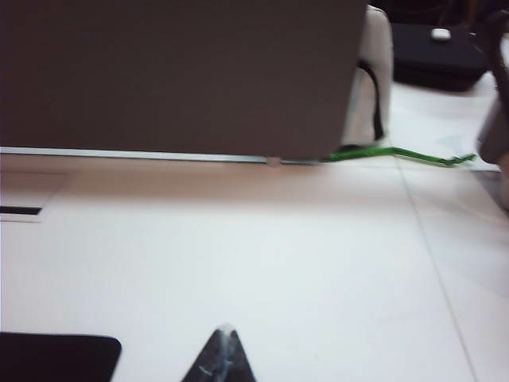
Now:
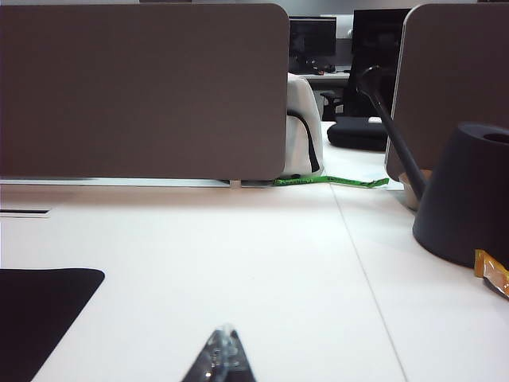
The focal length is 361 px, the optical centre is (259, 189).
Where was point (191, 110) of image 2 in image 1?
[217, 67]
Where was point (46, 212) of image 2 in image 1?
[38, 211]
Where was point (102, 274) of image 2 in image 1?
[119, 345]
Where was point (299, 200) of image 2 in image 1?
[360, 192]
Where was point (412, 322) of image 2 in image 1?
out of view
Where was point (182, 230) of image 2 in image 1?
[214, 251]
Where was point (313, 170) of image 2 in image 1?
[375, 138]
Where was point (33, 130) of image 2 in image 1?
[4, 91]
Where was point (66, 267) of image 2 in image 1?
[71, 331]
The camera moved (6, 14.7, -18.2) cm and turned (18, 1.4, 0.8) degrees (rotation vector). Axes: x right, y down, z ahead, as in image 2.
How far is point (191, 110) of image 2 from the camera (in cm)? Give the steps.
Match in image 1: (217, 67)
Lens distortion: small
Corrected for the turn = (217, 67) rotated by (-18, -1.4, -0.8) degrees = (210, 185)
Disparity in y = 185 − 110 = 75 px
Pixels from centre = 185 − 189 = -4 px
Depth = (focal length × move down − pixels from centre × move ahead) / disparity = (361 × 14.7 − (-4) × (-18.2)) / 75 = (5306.7 − 72.8) / 75 = 5233.9 / 75 = 69.8 cm
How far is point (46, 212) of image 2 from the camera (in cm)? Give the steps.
Match in image 1: (38, 211)
Lens distortion: small
Corrected for the turn = (38, 211) rotated by (-18, -1.4, -0.8) degrees = (10, 336)
Disparity in y = 336 − 212 = 124 px
Pixels from centre = 336 − 189 = 147 px
Depth = (focal length × move down − pixels from centre × move ahead) / disparity = (361 × 14.7 − 147 × (-18.2)) / 124 = (5306.7 − (-2675.4)) / 124 = 7982.1 / 124 = 64.4 cm
